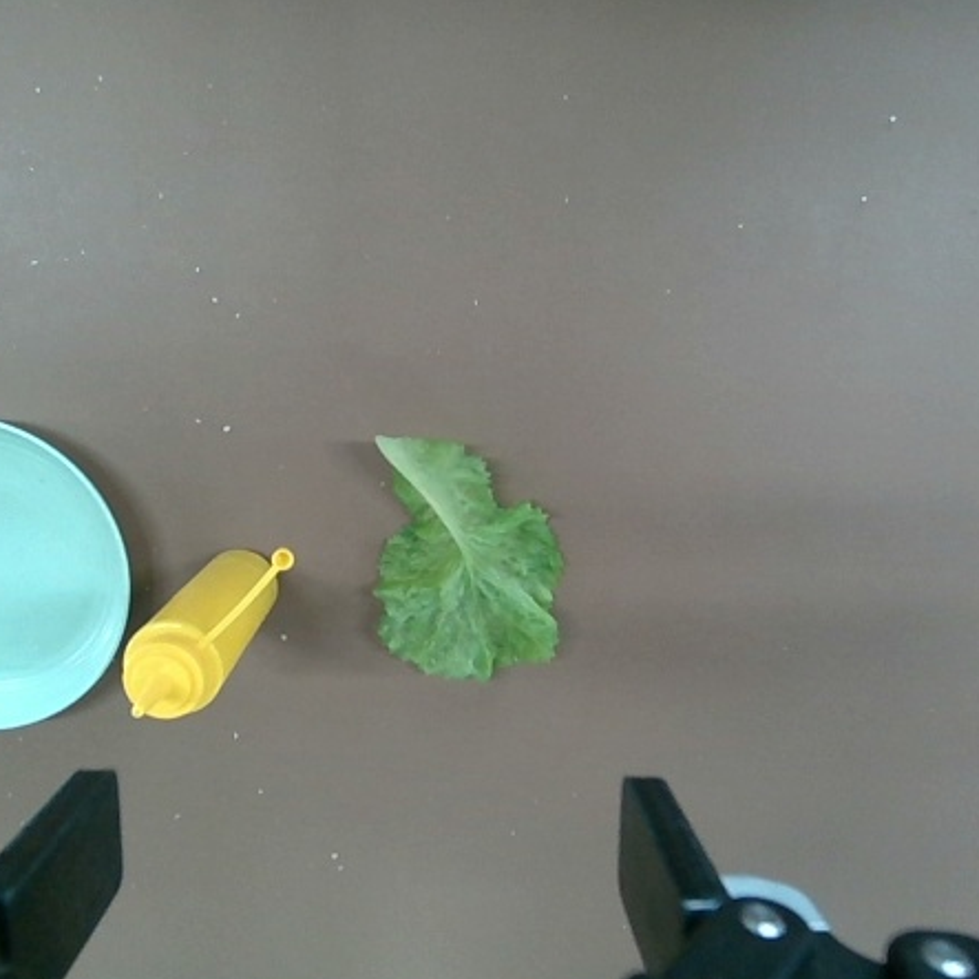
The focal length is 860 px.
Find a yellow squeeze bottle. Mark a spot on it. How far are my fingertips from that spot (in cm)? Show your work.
Where the fingertips would meet: at (378, 797), depth ≈ 16.4 cm
Yellow squeeze bottle: at (180, 659), depth ≈ 38.9 cm
Forward = object depth - fingertip depth = 38.9 - 16.4 = 22.5 cm
Right of the fingertips ≈ -10.5 cm
Down from the fingertips ≈ 1.9 cm
Distance = √(forward² + right² + down²) = √(22.5² + (-10.5)² + 1.9²) = 24.9 cm
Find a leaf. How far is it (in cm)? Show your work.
Pixel: (469, 575)
Edge pixels: (469, 454), (469, 677)
Span in pixels = 677 - 454 = 223 px
Real span ≈ 14.1 cm
Depth = focal length × real span / span in pixels = 860 × 14.1 / 223 = 54.4 cm
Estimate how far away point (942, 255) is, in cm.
49.9
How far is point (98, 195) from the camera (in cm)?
49.6
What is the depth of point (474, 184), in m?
0.494
